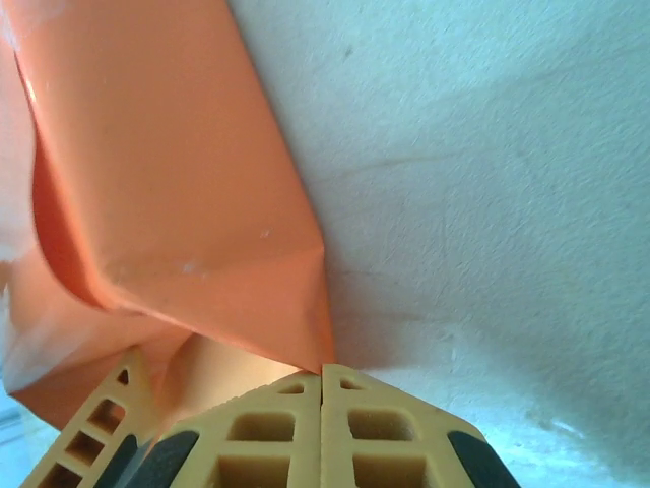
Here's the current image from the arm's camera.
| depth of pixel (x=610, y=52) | 8 cm |
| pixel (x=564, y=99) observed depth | 8 cm |
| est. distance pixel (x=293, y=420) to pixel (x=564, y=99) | 8 cm |
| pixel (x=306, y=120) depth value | 13 cm |
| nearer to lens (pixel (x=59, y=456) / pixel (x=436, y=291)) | pixel (x=436, y=291) |
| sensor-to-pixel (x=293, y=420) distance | 7 cm |
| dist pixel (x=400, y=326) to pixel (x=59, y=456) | 12 cm |
